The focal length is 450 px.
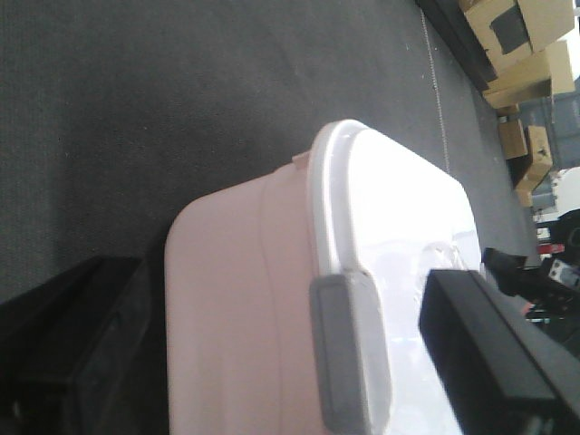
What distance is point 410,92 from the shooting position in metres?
0.948

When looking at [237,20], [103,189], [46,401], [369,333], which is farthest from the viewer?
[237,20]

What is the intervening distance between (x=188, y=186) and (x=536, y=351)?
0.892 feet

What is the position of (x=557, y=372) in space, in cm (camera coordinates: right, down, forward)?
(4.8, 3.1, 7.9)

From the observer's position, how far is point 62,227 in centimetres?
24.3

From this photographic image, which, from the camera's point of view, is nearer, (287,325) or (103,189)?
(287,325)

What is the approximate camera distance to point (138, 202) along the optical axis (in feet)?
0.942

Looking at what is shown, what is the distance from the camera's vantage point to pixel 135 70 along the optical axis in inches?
12.05

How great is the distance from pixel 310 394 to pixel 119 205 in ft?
0.550

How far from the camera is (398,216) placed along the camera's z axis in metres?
0.253

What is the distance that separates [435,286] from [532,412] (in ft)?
0.124

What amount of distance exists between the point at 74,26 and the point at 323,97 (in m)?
0.350

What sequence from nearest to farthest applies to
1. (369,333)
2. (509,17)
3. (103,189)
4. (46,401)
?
1. (46,401)
2. (369,333)
3. (103,189)
4. (509,17)

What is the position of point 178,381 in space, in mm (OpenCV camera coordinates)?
(-54, 98, 241)

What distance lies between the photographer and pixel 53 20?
0.261 m

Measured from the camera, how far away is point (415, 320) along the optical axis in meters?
0.212

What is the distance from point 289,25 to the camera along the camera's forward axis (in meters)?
0.529

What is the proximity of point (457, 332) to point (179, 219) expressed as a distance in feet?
0.711

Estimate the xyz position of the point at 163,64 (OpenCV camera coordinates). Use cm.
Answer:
(-8.5, -9.7, 33.1)

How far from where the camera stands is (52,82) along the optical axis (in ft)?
0.830

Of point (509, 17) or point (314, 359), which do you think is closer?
point (314, 359)

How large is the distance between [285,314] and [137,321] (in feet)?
0.310

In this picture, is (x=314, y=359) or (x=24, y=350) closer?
(x=24, y=350)
